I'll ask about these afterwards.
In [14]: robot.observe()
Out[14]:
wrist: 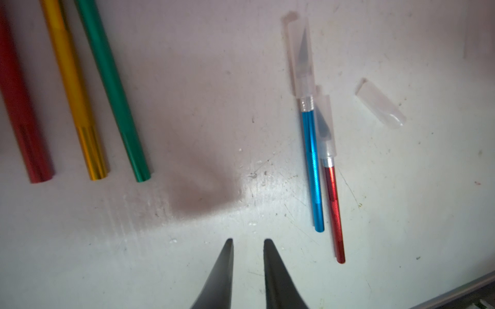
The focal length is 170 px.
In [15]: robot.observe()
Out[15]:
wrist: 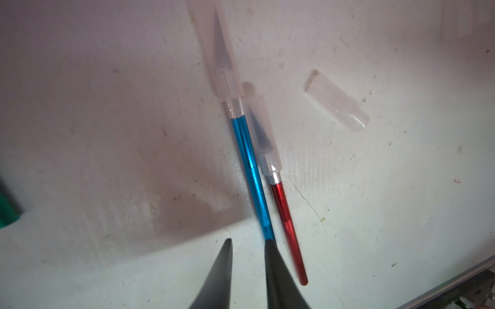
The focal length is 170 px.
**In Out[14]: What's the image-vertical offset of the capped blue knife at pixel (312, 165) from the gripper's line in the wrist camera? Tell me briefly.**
About 1.0 inches up.

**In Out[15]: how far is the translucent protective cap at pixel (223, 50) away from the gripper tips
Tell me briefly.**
3.8 inches from the fingertips.

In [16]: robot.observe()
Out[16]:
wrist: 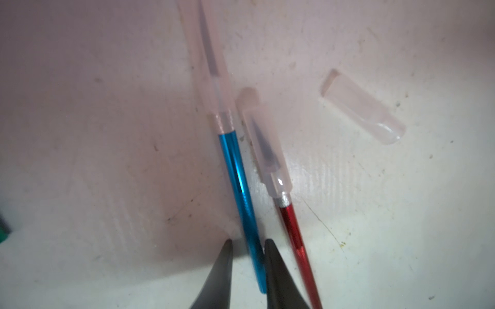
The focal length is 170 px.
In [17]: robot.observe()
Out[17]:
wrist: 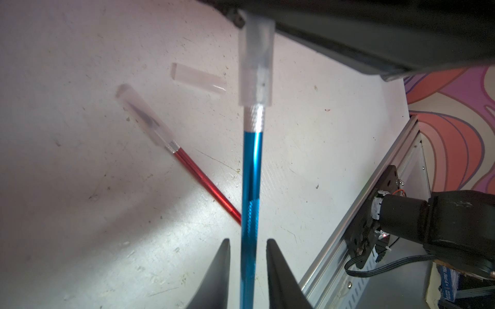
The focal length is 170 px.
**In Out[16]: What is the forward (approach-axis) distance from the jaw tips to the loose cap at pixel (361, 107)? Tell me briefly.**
About 1.0 inches, forward only.

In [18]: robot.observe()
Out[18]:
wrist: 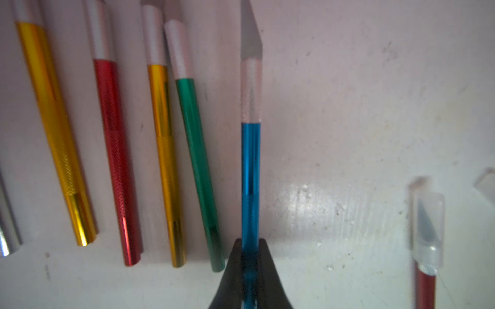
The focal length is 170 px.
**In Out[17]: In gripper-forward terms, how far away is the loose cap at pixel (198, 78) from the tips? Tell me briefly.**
The loose cap at pixel (198, 78) is 3.5 inches ahead.

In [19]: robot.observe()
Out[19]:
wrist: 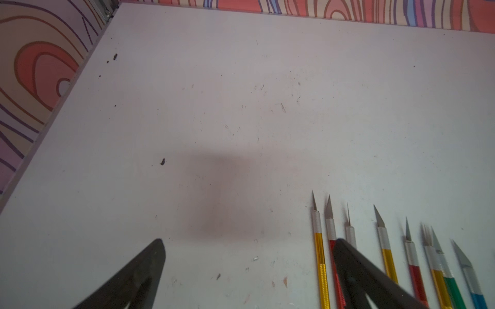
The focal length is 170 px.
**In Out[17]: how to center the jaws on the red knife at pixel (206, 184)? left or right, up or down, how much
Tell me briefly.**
Needs 1.4 inches left and 0.0 inches up to point at the red knife at pixel (206, 184).

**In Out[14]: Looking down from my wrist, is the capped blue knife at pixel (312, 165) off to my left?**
No.

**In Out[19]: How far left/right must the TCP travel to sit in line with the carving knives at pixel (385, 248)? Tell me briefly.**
Roughly 5.6 inches right.

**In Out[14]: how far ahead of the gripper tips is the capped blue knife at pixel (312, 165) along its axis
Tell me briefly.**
Roughly 1.7 inches.

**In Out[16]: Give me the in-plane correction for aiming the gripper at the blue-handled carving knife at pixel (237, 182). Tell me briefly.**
Jog 0.2 inches left and 1.5 inches up.

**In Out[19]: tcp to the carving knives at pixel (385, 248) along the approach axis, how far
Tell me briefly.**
About 2.1 inches, forward only.

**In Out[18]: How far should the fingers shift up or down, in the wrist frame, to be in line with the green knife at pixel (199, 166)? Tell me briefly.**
Move 1.8 inches up.

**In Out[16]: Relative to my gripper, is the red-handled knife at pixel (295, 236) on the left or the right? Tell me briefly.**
Confirmed: right.

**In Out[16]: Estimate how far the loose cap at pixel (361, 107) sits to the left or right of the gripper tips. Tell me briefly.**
Roughly 2.2 inches right for the loose cap at pixel (361, 107).

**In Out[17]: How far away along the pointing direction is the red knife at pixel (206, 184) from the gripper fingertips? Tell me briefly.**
I'd say 2.1 inches.

